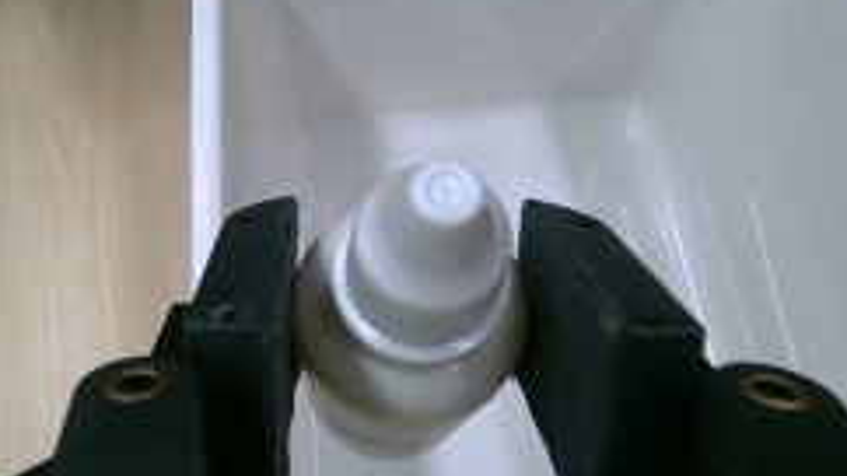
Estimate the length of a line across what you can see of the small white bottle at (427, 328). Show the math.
Physical size ≈ 2.8 cm
Edges: (333, 225), (491, 398)
Size in the image = √((491 - 333)² + (398 - 225)²) = 234 px
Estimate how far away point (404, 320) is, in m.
0.083
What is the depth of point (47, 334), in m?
0.301
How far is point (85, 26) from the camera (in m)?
0.361
